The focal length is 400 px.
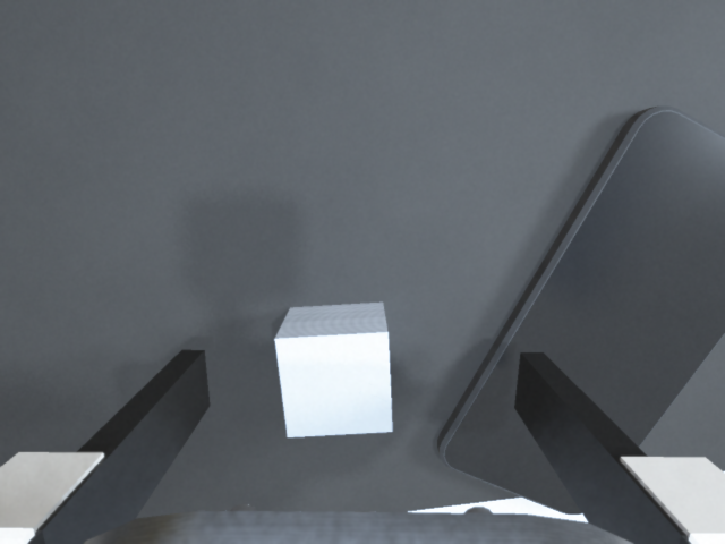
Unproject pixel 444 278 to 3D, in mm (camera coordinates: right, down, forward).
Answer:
(31, 2, 151)

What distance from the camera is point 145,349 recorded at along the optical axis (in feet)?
0.520

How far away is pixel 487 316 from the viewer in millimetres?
155

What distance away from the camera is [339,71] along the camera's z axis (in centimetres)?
13.2

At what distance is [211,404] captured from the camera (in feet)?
0.541

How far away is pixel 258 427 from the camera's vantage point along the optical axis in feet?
0.551

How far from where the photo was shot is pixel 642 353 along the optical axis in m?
0.150

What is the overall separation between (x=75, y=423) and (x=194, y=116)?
137 millimetres

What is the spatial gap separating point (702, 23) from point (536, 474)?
0.173 meters

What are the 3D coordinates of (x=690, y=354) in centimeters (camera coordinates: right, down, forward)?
(12.5, 3.1, 15.1)

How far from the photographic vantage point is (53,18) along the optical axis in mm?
128

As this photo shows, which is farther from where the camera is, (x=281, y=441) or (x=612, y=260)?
(x=281, y=441)

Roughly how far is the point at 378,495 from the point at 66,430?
13.7 cm

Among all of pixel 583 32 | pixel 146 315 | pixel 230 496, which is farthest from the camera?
pixel 230 496

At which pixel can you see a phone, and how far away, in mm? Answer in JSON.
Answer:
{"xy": [610, 304], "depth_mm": 145}

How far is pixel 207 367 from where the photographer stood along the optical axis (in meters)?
0.161

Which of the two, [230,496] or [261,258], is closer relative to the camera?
[261,258]

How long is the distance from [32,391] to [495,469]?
0.636 ft

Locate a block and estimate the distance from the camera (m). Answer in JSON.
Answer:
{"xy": [334, 370], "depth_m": 0.128}
